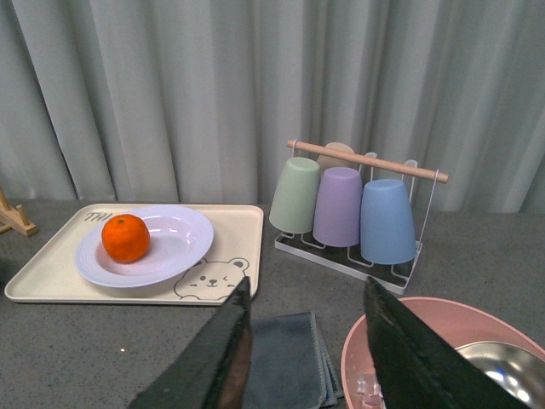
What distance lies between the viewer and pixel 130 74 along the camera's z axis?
60.0 cm

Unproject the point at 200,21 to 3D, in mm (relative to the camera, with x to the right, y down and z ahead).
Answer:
(-120, -309, 557)

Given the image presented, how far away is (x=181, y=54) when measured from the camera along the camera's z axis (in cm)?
59.7

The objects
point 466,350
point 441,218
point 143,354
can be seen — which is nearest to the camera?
point 466,350

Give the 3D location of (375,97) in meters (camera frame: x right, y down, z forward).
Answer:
(0.204, -0.221, 0.671)

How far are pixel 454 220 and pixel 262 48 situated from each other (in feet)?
1.68

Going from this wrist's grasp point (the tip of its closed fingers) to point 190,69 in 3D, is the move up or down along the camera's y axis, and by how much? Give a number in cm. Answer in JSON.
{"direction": "up", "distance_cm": 27.2}

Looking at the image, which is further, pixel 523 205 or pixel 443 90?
pixel 523 205

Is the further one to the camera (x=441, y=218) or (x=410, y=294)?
(x=441, y=218)

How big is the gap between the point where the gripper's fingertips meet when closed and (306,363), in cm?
33.9

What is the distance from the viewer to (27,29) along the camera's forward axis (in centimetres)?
56.3

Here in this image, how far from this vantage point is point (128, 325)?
1.514 feet

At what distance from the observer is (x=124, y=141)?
26.22 inches

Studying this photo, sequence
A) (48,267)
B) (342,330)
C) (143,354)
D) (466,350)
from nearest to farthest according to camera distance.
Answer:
(466,350), (143,354), (342,330), (48,267)

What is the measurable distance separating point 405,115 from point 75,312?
0.66 meters

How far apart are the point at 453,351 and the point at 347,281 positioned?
47.7 centimetres

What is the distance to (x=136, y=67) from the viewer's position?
597 mm

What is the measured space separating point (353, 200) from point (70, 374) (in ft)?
1.39

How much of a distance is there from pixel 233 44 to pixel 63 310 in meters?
0.50

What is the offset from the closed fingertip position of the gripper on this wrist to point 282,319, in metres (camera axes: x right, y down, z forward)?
(0.004, 0.123, 0.346)

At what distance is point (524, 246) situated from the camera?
0.61 metres

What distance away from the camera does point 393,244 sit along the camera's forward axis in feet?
1.53

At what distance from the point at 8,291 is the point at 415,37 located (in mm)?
776

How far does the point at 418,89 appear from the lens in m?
0.62

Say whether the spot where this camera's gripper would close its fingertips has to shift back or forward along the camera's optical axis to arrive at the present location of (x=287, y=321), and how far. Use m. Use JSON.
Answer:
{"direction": "forward", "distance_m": 0.342}

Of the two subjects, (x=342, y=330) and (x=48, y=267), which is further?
(x=48, y=267)

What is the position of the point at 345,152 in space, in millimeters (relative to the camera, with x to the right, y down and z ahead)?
(115, -90, 541)
